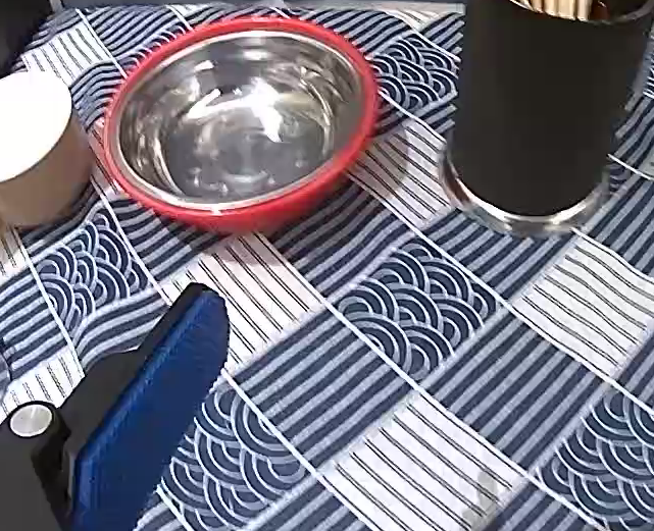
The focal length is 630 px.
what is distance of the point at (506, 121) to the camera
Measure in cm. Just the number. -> 32.6
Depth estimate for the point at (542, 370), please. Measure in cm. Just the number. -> 33.9
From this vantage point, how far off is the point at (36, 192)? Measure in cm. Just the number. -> 38.4
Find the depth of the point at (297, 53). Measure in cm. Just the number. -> 42.4
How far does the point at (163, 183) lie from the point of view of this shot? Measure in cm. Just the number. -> 39.0
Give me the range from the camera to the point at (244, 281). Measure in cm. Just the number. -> 38.9
